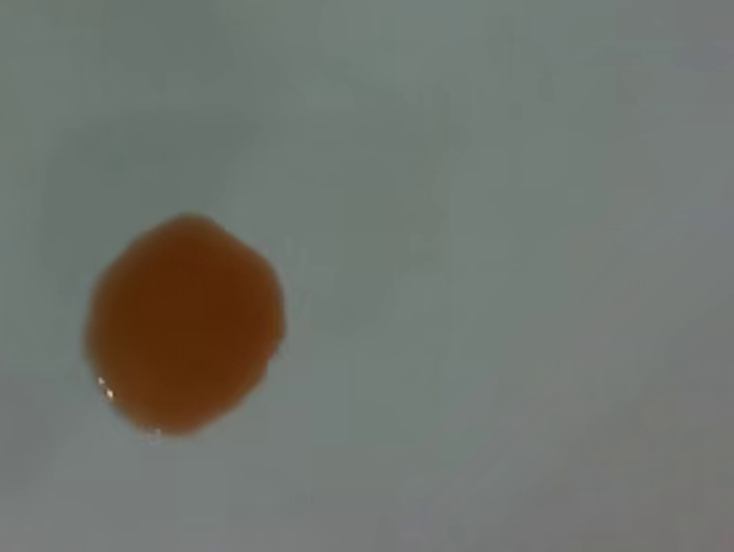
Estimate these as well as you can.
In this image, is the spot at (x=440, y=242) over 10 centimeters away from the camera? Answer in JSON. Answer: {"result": true}
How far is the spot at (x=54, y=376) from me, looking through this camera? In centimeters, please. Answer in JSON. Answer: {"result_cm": 25.8}
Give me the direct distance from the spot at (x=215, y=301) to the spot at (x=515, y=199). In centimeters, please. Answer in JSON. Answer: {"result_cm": 5.2}
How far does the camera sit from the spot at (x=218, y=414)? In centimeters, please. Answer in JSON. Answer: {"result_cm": 25.2}
